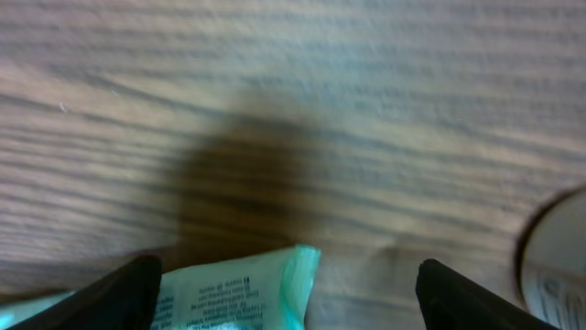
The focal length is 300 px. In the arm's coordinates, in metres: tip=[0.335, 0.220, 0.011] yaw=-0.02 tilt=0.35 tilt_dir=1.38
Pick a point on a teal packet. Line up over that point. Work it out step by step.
Teal packet: at (244, 293)
Spot straight below the gripper: (287, 254)
Offset right in the image ~ -0.016 m
Offset up in the image ~ -0.011 m
Image right, in the arm's axes = (cos(yaw), sin(yaw)) = (cos(-0.02), sin(-0.02)) = (1.000, -0.020)
Image up, in the arm's axes = (-sin(yaw), cos(yaw)) = (0.020, 1.000)
Move = offset right * image right + offset up * image up = -0.016 * (1.000, -0.020) + (-0.011) * (0.020, 1.000) = (-0.016, -0.011) m
New position = tip + move = (0.335, 0.220) + (-0.016, -0.011) = (0.319, 0.209) m
Length of the move = sqrt((-0.016)**2 + (-0.011)**2) = 0.019 m
Lined up already (within 0.02 m)? 0.019 < 0.02, so yes
